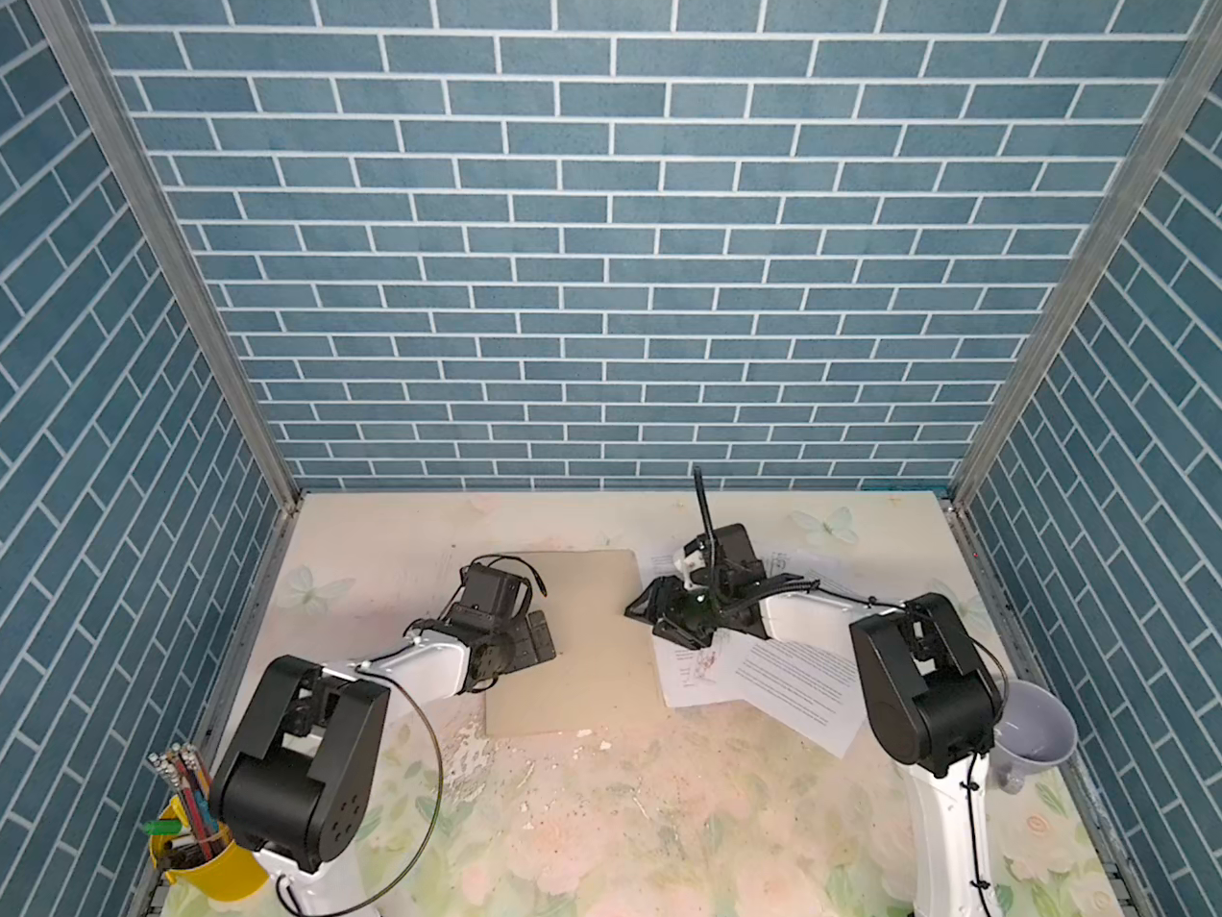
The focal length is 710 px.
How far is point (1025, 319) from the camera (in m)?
1.032
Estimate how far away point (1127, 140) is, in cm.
85.1
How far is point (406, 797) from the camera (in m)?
0.893
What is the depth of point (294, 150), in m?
0.849
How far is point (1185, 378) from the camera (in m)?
0.804
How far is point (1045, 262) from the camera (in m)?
0.965
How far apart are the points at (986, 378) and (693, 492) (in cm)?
56.7
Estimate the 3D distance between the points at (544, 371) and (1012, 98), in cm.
66.8
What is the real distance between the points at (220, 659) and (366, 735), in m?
0.691
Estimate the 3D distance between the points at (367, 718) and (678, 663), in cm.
59.4
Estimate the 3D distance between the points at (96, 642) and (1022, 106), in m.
1.220
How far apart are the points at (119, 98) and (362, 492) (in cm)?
62.5
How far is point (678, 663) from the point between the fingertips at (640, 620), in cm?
8.4
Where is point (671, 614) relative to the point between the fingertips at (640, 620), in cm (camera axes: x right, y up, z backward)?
3.5, 1.7, 10.0
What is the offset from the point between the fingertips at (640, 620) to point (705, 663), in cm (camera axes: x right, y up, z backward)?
9.3, -6.0, 2.2
